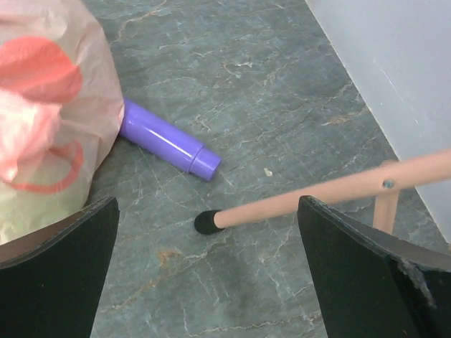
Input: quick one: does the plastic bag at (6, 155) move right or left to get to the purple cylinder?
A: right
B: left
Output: A
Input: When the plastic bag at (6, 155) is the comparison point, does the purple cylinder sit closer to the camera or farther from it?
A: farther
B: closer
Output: A
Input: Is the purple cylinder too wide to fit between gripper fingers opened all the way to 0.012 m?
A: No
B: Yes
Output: B
